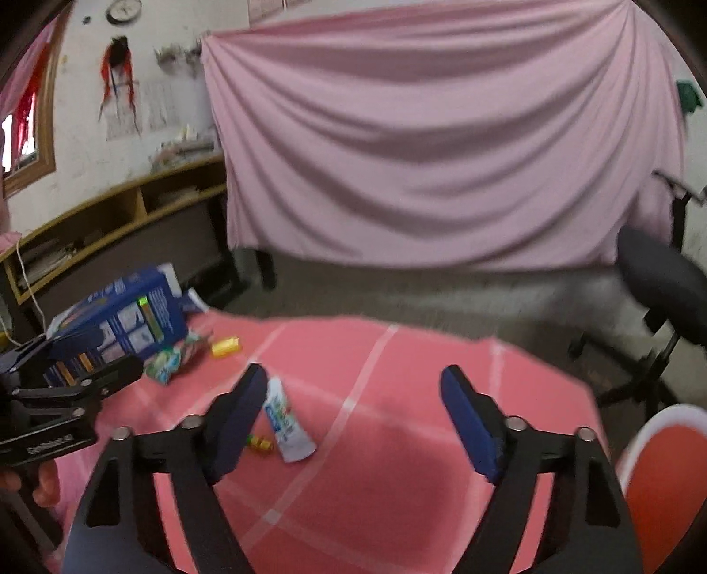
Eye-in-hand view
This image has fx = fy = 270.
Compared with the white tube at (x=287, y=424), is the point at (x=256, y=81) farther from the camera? Yes.
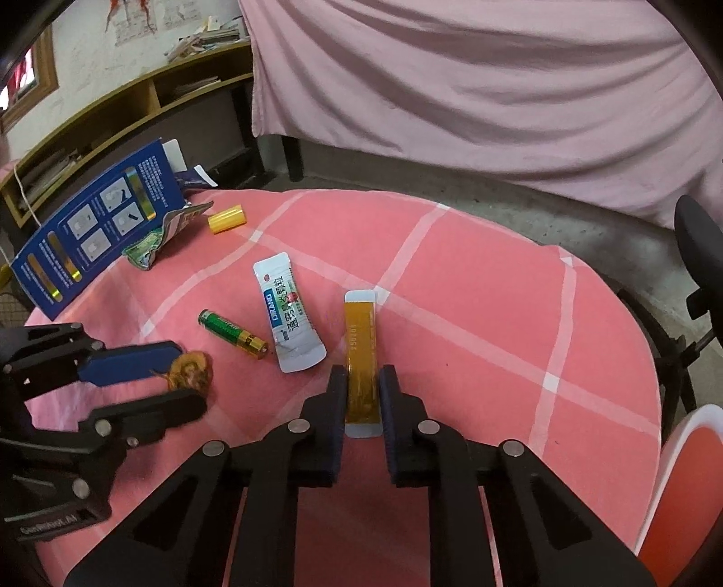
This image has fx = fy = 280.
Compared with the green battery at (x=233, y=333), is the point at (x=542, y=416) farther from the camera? No.
